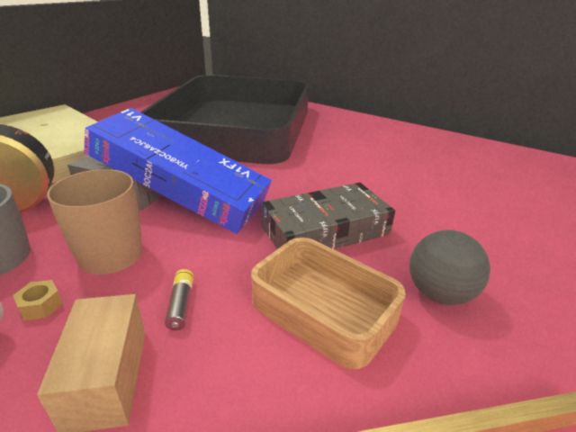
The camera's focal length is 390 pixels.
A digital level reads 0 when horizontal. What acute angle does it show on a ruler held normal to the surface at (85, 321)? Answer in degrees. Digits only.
90

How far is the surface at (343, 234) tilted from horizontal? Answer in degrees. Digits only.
90

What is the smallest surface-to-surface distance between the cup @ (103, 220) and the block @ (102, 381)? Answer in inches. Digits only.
2.5

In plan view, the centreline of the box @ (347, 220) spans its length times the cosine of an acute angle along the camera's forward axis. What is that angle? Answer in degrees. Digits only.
65

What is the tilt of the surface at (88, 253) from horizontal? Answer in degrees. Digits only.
85

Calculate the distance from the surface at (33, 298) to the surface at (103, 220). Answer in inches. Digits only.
3.1

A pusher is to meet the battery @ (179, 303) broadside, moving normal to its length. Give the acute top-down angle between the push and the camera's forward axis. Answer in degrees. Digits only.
85

